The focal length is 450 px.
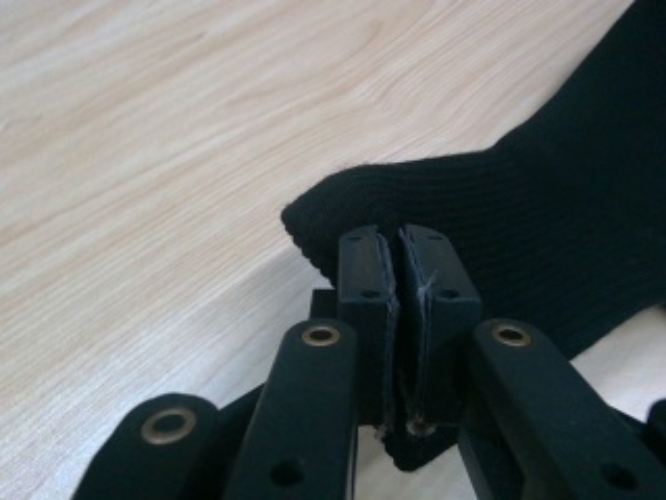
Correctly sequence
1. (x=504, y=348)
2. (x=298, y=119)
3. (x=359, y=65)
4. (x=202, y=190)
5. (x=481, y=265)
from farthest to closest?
(x=359, y=65) → (x=298, y=119) → (x=202, y=190) → (x=481, y=265) → (x=504, y=348)

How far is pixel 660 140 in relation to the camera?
0.184 meters

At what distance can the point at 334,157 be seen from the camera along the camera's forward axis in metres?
0.194

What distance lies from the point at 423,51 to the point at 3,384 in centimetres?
22.8

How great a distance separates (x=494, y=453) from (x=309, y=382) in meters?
0.033

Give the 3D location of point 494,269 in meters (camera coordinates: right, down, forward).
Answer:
(0.049, 0.006, 0.134)

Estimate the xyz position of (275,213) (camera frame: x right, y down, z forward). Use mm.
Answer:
(-22, -14, 178)

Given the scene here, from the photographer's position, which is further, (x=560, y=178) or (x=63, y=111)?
(x=63, y=111)

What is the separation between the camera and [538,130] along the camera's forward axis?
190 mm

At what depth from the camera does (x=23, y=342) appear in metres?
0.153

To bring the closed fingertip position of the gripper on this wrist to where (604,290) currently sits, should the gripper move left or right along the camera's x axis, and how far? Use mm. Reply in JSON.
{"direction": "right", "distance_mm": 69}

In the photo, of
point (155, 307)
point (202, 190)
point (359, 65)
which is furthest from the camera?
point (359, 65)

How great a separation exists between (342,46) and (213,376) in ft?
0.587

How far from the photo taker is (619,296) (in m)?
0.132

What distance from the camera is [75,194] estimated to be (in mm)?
188

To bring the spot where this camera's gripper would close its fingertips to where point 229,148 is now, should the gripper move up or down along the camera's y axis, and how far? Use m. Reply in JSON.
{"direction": "up", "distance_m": 0.052}

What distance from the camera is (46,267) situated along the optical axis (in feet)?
0.554

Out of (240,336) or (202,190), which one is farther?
(202,190)

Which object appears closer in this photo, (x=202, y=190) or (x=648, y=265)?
(x=648, y=265)

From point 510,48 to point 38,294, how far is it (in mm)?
241

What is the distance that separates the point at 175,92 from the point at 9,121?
0.077 m

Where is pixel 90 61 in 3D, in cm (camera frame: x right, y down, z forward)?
(-12.6, -9.8, 23.8)

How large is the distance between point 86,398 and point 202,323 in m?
0.041

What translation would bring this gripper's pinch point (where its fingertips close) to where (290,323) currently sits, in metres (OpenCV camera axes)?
(-0.028, 0.017, 0.039)

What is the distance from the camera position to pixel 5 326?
156mm

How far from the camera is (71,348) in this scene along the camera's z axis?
0.151 meters

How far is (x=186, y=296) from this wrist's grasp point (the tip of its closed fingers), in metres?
0.080
